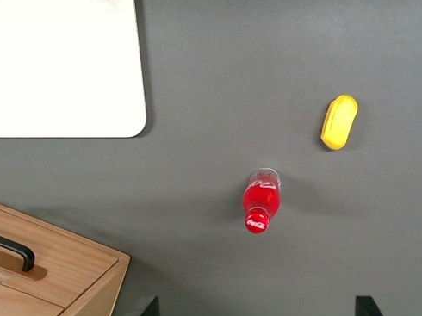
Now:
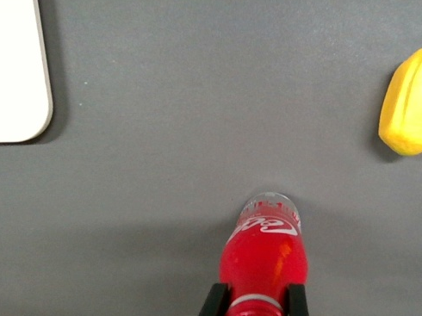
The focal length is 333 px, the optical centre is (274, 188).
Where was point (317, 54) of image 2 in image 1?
[289, 94]
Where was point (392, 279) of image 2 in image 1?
[329, 215]
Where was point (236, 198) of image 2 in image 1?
[245, 169]
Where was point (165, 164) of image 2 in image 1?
[207, 150]
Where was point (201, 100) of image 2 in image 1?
[227, 116]
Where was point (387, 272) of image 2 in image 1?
[327, 211]
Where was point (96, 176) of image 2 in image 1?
[169, 155]
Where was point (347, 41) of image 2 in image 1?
[305, 87]
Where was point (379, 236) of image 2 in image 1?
[322, 191]
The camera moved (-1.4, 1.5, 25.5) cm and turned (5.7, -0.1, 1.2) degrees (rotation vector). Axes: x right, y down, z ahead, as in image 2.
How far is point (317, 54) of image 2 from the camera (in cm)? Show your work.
Match in image 1: (289, 94)
Lens distortion: small
With the camera's turn undone = (289, 94) rotated by (-5.7, 0.1, -1.2) degrees = (288, 129)
Disparity in y = 129 - 54 = 75 px
Pixels from centre = 129 - 188 = -59 px
Depth = (focal length · move down - pixels from centre · move ahead) / disparity = (333 · 1.5 - (-59) · 25.5) / 75 = (499.5 - (-1504.5)) / 75 = 2004 / 75 = 26.7 cm
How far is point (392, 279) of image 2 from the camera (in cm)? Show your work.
Match in image 1: (329, 215)
Lens distortion: small
With the camera's turn undone = (329, 215) rotated by (-5.7, 0.1, -1.2) degrees = (331, 248)
Disparity in x = 331 - 392 = -61 px
Pixels from centre = 331 - 274 = 57 px
Depth = (focal length · move right - pixels from centre · move ahead) / disparity = (333 · (-1.4) - 57 · 25.5) / (-61) = (-466.2 - 1453.5) / (-61) = -1919.7 / (-61) = 31.5 cm
